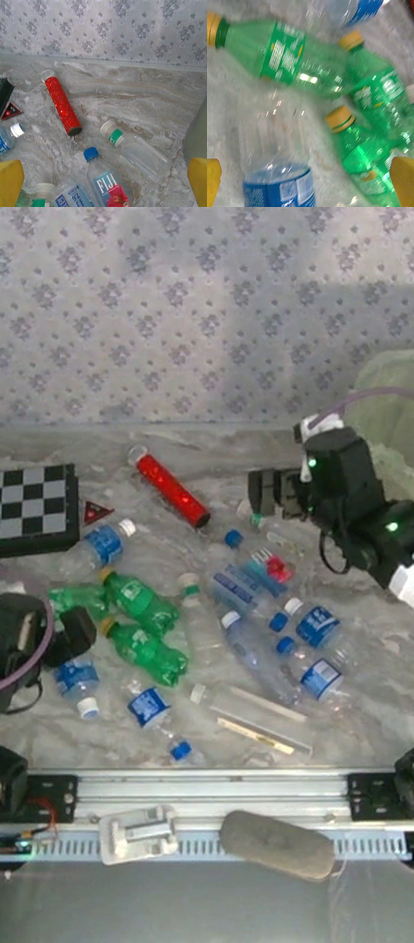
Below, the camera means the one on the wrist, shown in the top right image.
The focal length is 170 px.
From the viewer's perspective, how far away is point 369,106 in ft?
0.682

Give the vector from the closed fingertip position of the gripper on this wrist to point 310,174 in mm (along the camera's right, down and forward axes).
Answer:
(3, 28, 57)

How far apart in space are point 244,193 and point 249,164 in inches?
1.71

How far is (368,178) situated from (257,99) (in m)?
0.147

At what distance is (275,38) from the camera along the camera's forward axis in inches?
5.71

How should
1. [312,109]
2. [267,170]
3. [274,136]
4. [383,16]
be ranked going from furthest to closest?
[383,16], [312,109], [274,136], [267,170]

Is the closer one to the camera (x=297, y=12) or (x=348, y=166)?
(x=348, y=166)

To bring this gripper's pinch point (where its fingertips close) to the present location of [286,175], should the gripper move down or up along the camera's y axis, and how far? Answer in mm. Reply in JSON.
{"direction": "down", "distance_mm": 24}

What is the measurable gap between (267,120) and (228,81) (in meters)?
0.060

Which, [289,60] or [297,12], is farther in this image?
[297,12]

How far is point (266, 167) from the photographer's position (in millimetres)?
183

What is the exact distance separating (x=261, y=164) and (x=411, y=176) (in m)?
0.148

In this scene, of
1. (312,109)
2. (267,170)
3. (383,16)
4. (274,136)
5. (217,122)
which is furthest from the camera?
(383,16)

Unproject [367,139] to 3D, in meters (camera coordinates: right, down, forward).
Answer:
(0.063, 0.039, 0.190)

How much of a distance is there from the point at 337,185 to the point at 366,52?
0.171 meters

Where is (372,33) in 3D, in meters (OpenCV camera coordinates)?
(0.102, -0.115, 0.282)

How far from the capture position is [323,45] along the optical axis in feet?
0.576

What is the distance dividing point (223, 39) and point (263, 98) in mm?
73

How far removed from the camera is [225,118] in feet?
0.571

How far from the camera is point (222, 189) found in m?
0.163

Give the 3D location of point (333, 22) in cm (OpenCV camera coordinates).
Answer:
(3.3, -12.0, 25.2)

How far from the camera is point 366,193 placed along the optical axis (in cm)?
18.4

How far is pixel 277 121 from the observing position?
197mm

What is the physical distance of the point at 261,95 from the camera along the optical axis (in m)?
0.194

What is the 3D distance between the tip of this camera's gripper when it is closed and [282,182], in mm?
47

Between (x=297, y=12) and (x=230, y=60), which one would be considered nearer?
(x=230, y=60)

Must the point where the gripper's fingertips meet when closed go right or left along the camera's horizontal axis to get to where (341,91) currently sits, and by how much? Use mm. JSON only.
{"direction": "right", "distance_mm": 37}
